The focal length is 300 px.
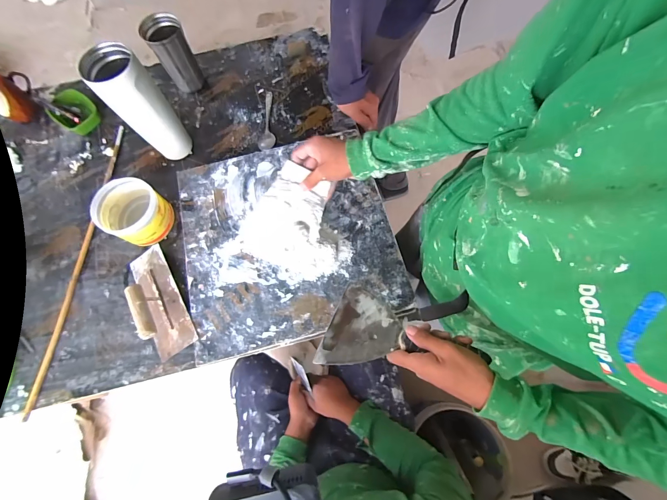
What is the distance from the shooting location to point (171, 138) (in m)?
0.649

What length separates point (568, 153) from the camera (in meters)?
0.242

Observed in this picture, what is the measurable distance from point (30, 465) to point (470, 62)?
271.7 cm

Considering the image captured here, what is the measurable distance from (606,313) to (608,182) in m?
0.098

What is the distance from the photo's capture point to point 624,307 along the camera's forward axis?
0.716 feet

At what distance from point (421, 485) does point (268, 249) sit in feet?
1.797

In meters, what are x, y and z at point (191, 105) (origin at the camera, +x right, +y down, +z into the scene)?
(-0.352, -0.357, 0.754)

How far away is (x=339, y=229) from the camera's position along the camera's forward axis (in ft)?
1.979

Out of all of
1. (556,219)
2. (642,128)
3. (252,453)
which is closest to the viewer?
(642,128)

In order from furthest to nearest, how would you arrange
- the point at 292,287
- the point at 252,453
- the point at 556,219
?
the point at 252,453
the point at 292,287
the point at 556,219

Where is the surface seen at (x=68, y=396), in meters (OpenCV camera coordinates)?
(-0.479, 0.265, 0.549)

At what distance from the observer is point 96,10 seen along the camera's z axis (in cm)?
200.1

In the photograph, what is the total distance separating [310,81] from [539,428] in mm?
793

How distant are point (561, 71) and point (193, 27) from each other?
2421 mm

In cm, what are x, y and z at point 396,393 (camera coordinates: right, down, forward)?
(17.1, 38.5, 81.6)

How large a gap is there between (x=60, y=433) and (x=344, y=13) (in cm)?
162.4

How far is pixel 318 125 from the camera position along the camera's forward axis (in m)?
0.711

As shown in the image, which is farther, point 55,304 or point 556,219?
point 55,304

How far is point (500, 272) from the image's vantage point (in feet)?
1.083

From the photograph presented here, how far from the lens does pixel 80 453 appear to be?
1.137 metres

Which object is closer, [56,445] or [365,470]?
[365,470]

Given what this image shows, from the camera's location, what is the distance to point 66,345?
578mm
